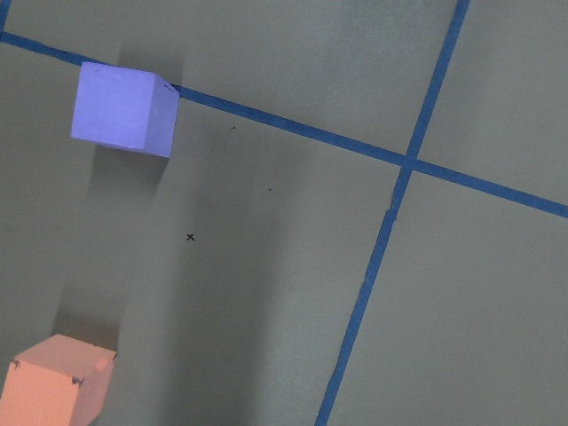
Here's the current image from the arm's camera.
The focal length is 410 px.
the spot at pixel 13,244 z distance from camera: 38 cm
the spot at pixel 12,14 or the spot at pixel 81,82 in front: The spot at pixel 81,82
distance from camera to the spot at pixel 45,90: 38 cm
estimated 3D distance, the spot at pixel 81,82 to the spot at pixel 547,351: 45 cm
